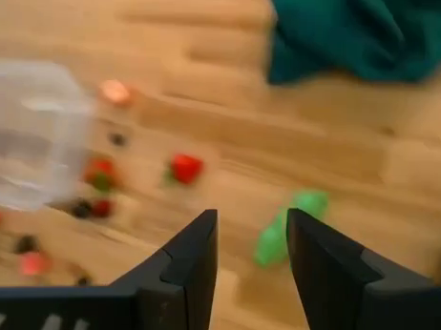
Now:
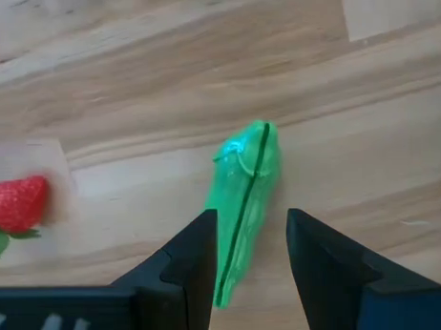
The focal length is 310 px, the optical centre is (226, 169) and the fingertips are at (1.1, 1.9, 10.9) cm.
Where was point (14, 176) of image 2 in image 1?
[187, 154]
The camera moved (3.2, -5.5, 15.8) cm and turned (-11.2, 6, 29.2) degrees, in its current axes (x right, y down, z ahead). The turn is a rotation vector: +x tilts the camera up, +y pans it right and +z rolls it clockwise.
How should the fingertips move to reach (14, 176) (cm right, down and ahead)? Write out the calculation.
Match in image 1: (187, 154)
Lens distortion: small
With the camera's turn undone = (187, 154) rotated by (11.2, -6, -29.2) degrees = (135, 124)
Disparity in x = 135 - 14 = 121 px
Pixels from centre = 135 - 226 = -91 px
Depth = (focal length × move right - pixels from centre × move ahead) / disparity = (310 × 3.2 - (-91) × 15.8) / 121 = (992 - (-1437.8)) / 121 = 2429.8 / 121 = 20.1 cm
Right of the camera ≈ -13.9 cm
Down from the camera ≈ 0.5 cm
Offset = (right, down, depth) - fingertips = (-13.9, 0.5, 20.1) - (1.1, 1.9, 10.9) = (-15.0, -1.4, 9.2) cm
Between the fingers? no
